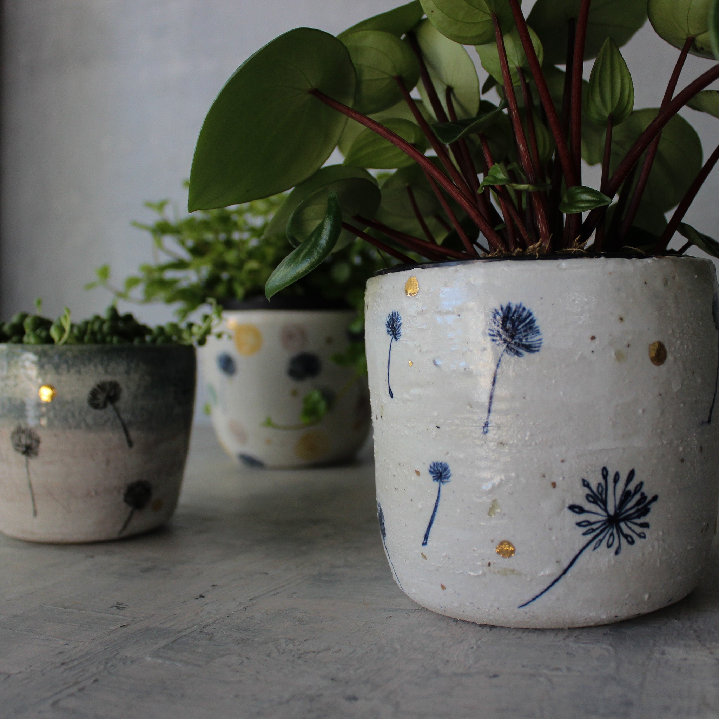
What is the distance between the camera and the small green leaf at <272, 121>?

352 mm

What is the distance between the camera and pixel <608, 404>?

319 mm

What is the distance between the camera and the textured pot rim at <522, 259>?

322 mm

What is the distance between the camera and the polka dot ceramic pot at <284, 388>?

617 mm

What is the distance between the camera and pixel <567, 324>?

319 mm

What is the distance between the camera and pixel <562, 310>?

319 mm

